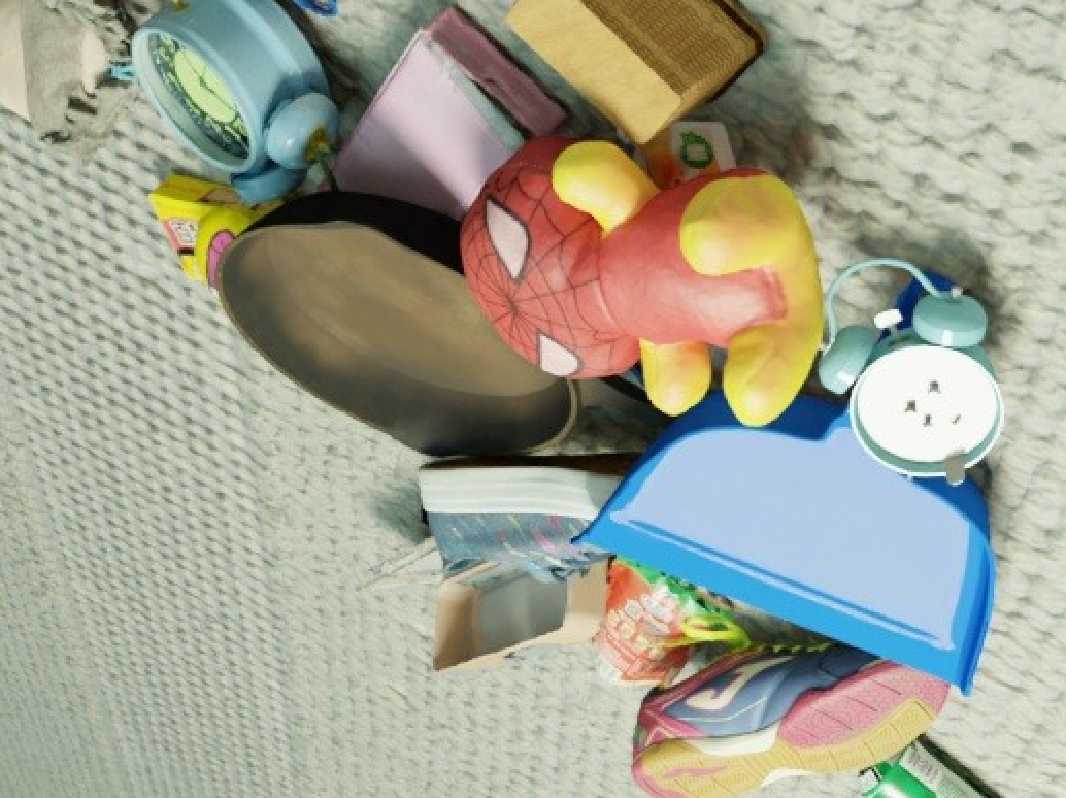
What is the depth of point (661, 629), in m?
1.27
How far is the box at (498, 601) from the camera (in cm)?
134.6
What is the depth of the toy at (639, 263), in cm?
94.4
